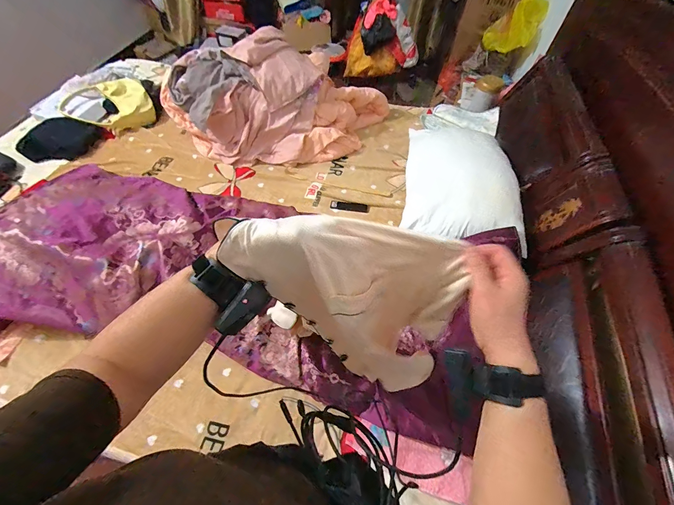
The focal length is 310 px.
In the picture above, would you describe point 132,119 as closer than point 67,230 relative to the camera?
No

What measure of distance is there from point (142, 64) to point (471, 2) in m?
2.024

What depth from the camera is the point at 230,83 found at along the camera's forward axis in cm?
121.4

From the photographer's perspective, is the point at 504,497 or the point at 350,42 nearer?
the point at 504,497

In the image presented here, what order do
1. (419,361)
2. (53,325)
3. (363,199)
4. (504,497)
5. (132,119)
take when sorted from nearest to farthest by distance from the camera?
(504,497)
(419,361)
(53,325)
(363,199)
(132,119)

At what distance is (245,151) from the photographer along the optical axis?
1330mm

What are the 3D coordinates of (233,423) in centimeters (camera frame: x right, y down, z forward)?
(-27.5, 45.2, 82.2)

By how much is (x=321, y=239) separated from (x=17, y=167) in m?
1.616

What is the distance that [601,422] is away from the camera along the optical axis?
2.119 ft

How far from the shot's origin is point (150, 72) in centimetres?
175.1

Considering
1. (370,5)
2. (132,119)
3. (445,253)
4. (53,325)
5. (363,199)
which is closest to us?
(445,253)

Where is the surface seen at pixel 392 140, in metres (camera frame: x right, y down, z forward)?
(0.258, -0.522, 1.438)

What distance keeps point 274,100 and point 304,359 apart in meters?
1.006

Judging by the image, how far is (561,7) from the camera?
157.9 centimetres

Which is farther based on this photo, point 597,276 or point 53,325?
point 53,325

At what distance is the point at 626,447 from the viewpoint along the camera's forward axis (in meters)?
0.601

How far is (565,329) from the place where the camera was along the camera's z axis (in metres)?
0.780

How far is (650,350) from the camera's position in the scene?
63.2 cm

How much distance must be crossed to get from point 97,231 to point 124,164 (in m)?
0.458

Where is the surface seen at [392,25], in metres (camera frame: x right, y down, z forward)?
(0.358, -1.462, 1.991)

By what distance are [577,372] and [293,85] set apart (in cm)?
131.6

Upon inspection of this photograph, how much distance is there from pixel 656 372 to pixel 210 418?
100.2cm

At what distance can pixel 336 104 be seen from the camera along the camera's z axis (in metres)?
1.373
